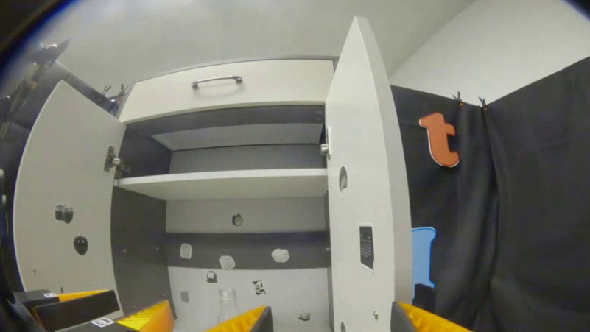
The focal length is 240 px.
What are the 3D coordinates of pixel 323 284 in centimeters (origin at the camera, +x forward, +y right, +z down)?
(61.6, 7.9, 39.8)

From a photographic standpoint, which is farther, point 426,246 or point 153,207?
point 426,246

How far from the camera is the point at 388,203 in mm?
155

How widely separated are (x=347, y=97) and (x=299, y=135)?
0.341 m

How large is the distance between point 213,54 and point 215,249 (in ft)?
4.919

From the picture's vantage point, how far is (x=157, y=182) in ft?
1.391

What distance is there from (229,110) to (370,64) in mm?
335

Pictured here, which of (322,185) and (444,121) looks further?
(444,121)

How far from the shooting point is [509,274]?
1.773 feet

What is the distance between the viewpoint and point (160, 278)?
20.70 inches

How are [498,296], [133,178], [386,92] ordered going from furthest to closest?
[498,296]
[133,178]
[386,92]

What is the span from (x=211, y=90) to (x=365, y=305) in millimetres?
504

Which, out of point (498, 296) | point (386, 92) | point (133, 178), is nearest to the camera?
point (386, 92)

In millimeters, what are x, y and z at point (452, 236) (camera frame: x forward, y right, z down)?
(713, 598, 284)

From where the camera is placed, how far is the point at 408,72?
1531 millimetres

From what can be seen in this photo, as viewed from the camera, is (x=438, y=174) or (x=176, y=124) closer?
(x=176, y=124)

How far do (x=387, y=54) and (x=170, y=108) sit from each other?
1.641 meters

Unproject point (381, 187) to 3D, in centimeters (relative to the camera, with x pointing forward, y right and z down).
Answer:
(17.0, 6.5, 1.7)

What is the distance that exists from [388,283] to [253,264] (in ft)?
1.906

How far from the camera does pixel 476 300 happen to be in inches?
24.01

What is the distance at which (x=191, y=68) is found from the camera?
1.624ft

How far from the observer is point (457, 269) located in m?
0.663

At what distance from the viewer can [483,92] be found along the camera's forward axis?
2.820ft
